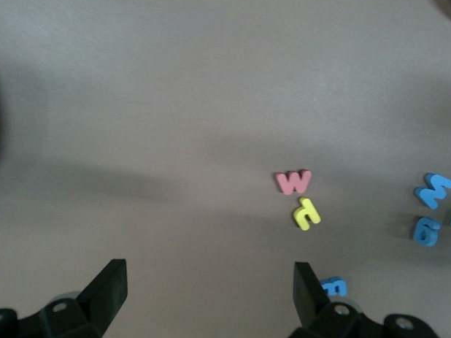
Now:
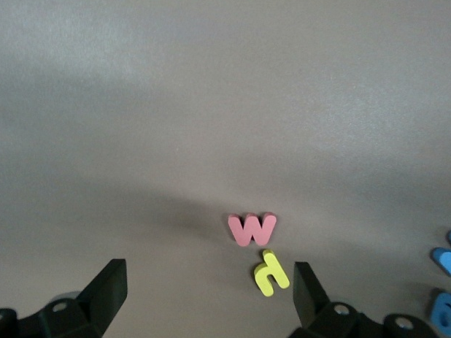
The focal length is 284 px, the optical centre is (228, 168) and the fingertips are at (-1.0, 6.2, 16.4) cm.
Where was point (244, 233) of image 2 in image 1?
[289, 184]
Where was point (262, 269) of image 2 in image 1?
[300, 211]
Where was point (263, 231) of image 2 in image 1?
[302, 183]
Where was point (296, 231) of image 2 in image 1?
[325, 181]
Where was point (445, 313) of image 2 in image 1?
[423, 231]
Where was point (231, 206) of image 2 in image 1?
[278, 166]
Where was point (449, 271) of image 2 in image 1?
[425, 203]
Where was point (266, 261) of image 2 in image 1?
[303, 205]
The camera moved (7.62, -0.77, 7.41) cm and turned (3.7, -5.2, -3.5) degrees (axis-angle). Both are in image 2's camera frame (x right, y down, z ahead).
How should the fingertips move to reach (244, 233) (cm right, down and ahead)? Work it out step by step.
Match in image 1: (289, 184)
Lens distortion: small
Without the rotation = (289, 184) rotated by (-3.7, 5.2, 3.5) degrees = (315, 208)
Parallax in x = 315 - 244 = 71 px
Pixels from centre = 315 - 228 = 87 px
Depth = (focal length · move right - pixels from centre · move ahead) / parallax = (284 · 7.62 - 87 · 7.41) / 71 = (2164.08 - 644.67) / 71 = 1519.41 / 71 = 21.4 cm
Right of the camera = (x - centre x) · depth / focal length = (244 - 228) · 21.4 / 284 = 1.2 cm
Down from the camera = (y - centre y) · depth / focal length = (233 - 168) · 21.4 / 284 = 4.9 cm
From the fingertips = (right, down, depth) - fingertips = (1.2, 4.9, 21.4) - (-1.0, 6.2, 16.4) = (2.2, -1.3, 5.0) cm
Between the fingers? no
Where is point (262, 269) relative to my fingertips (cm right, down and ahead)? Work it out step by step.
Match in image 1: (300, 211)
Lens distortion: small
Without the rotation = (300, 211) rotated by (-3.7, 5.2, 3.5) degrees = (326, 237)
Parallax in x = 326 - 262 = 64 px
Pixels from centre = 326 - 228 = 98 px
Depth = (focal length · move right - pixels from centre · move ahead) / parallax = (284 · 7.62 - 98 · 7.41) / 64 = (2164.08 - 726.18) / 64 = 1437.9 / 64 = 22.5 cm
Right of the camera = (x - centre x) · depth / focal length = (262 - 228) · 22.5 / 284 = 2.7 cm
Down from the camera = (y - centre y) · depth / focal length = (269 - 168) · 22.5 / 284 = 8.0 cm
From the fingertips = (right, down, depth) - fingertips = (2.7, 8.0, 22.5) - (-1.0, 6.2, 16.4) = (3.7, 1.8, 6.1) cm
Between the fingers? no
